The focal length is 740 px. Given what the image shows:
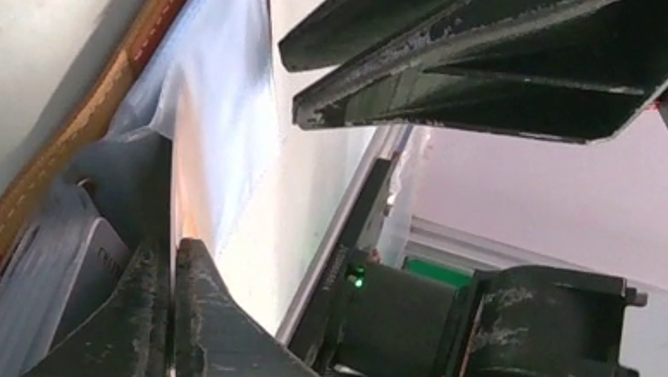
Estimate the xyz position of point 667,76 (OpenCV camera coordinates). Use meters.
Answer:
(0.071, -0.025, 0.179)

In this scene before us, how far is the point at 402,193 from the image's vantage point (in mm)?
605

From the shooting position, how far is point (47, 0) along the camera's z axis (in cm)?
11.3

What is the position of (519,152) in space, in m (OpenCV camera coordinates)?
(0.165, -0.034, 0.730)

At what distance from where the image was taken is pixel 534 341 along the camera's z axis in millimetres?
383

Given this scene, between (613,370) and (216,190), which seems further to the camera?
(613,370)

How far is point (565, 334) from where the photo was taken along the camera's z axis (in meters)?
0.384

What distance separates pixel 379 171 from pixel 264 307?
0.593ft

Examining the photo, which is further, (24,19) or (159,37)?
(159,37)

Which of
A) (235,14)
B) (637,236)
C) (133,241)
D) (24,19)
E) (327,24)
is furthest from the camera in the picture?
(637,236)

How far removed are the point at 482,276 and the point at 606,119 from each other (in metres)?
0.237

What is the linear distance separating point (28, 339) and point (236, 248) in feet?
0.476

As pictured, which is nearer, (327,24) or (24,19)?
(24,19)

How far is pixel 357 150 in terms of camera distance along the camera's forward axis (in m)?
0.422

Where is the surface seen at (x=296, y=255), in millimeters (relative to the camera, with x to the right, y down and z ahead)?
(-19, 31, 348)

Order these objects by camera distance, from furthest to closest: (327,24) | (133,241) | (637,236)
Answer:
(637,236)
(327,24)
(133,241)

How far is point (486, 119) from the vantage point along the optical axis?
203 mm

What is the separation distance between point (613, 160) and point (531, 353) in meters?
0.372

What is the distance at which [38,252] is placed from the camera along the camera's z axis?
0.119m

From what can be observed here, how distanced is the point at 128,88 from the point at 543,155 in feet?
2.059

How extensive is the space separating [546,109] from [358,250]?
245 mm

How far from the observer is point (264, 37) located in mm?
191

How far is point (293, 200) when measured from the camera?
12.34 inches
